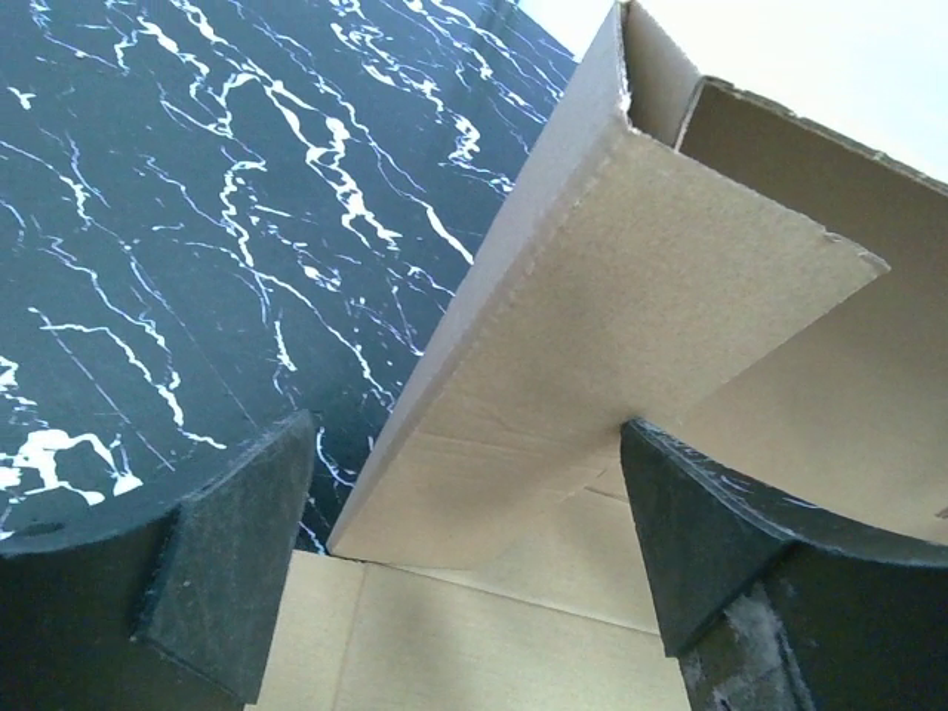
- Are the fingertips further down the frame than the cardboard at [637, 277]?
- Yes.
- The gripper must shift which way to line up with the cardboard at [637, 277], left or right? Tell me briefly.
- Right, I think.
